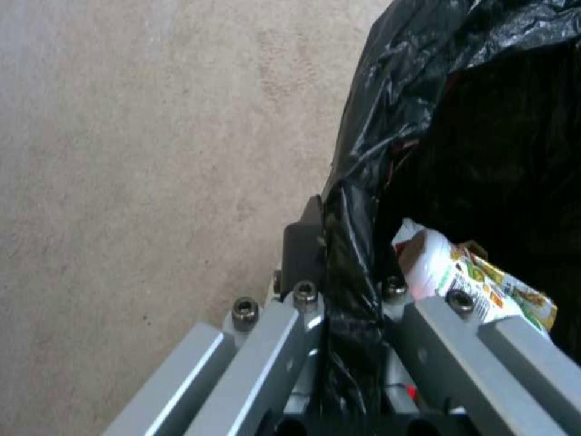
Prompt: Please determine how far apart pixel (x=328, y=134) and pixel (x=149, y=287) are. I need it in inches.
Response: Somewhere around 12.0 in.

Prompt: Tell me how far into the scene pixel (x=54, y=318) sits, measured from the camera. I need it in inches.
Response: It's 14.4 in away.

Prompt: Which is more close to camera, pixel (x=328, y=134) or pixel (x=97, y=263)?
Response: I'd say pixel (x=97, y=263).

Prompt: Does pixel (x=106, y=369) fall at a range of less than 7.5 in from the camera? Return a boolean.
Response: false

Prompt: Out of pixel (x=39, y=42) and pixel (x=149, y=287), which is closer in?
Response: That's pixel (x=149, y=287).

